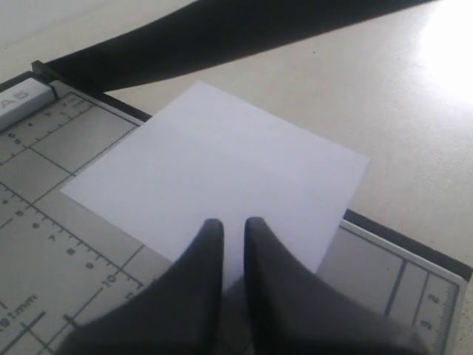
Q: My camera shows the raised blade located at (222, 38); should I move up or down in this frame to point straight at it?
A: up
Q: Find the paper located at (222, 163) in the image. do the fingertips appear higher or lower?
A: lower
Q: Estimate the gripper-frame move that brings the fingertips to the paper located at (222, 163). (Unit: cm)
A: 0.8 centimeters left, 0.5 centimeters up and 7.2 centimeters forward
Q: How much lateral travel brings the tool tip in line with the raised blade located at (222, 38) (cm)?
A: 0.6 centimeters left
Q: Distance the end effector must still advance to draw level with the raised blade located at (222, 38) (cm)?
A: 3.9 centimeters
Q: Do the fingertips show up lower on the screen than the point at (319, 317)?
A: no
